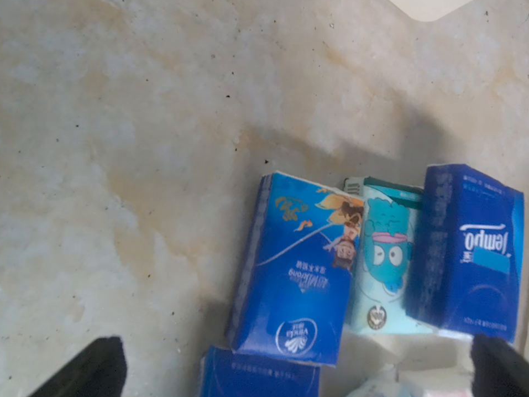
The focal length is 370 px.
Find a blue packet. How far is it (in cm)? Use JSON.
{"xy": [462, 285], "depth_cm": 16.9}
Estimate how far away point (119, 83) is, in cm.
17.1
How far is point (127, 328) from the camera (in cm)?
16.2
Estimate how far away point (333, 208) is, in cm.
17.8
